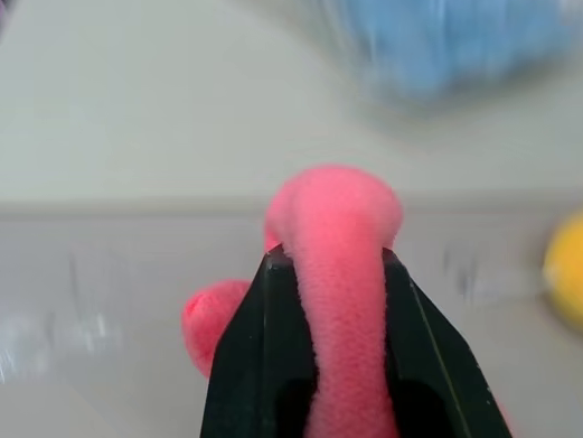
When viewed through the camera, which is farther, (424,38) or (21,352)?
(424,38)

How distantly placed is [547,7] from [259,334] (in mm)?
334

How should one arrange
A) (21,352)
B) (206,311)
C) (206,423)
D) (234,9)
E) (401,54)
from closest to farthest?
(206,423) < (206,311) < (21,352) < (401,54) < (234,9)

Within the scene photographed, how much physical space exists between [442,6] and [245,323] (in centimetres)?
29.3

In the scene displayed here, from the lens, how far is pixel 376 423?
5.9 centimetres

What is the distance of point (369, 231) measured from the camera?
75 millimetres

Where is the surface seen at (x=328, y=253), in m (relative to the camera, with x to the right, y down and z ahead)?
(0.006, 0.006, 0.071)

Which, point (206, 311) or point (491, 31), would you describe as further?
point (491, 31)

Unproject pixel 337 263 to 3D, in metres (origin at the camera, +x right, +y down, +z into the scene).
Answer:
(0.007, 0.007, 0.069)

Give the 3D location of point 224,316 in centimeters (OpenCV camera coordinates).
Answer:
(-1.3, 1.9, 8.4)

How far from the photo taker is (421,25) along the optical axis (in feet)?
0.913

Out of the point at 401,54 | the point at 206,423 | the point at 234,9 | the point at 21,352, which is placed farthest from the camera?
the point at 234,9

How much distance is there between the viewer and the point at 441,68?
271 mm

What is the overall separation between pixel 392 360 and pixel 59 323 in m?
0.204

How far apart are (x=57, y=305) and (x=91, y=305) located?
0.058 feet

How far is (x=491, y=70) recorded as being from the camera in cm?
28.7

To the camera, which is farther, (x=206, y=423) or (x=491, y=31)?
(x=491, y=31)

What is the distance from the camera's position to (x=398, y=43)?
0.883 feet

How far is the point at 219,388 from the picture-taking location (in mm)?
59

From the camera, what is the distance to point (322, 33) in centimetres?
30.9

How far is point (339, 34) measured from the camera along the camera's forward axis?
0.944 feet

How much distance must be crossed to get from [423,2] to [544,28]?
8.2cm

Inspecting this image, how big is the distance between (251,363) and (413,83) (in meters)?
0.248
